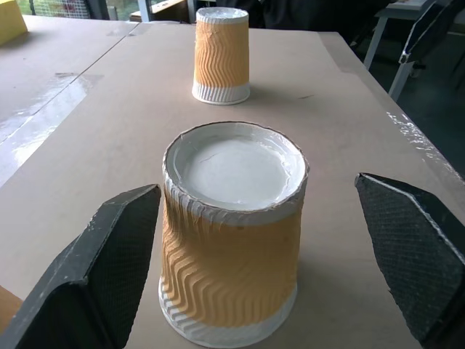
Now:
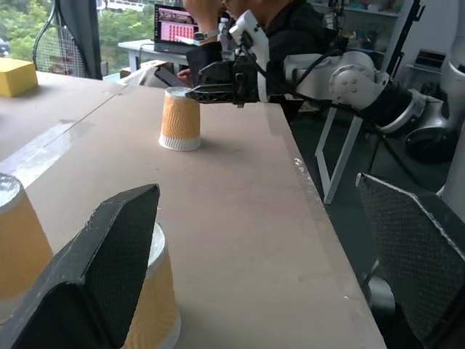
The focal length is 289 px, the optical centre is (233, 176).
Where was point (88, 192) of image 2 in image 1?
[100, 181]
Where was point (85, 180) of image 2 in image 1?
[94, 161]
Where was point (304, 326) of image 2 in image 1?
out of view
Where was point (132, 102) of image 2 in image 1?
[148, 43]
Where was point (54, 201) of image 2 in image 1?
[49, 201]
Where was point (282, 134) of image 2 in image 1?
[354, 71]
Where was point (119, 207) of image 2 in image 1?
on the gripper
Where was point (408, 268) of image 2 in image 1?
on the gripper
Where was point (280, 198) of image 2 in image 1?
[391, 170]
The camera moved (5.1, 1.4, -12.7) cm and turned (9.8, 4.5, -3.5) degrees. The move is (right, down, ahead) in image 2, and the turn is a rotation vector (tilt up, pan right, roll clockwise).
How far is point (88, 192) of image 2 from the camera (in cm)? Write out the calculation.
Match in image 1: (100, 181)
Lens distortion: small
Corrected for the turn = (100, 181) rotated by (-9.8, -4.5, 3.5) degrees = (67, 223)
Disparity in y = 223 - 192 = 31 px
Pixels from centre = 223 - 176 = 47 px
Depth = (focal length * move down - pixels from centre * move ahead) / disparity = (289 * 1.4 - 47 * (-12.7)) / 31 = (404.6 - (-596.9)) / 31 = 1001.5 / 31 = 32.3 cm
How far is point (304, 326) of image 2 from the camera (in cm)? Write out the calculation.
Match in image 1: out of view, so can't triangulate
Depth by eye: about 22.1 cm
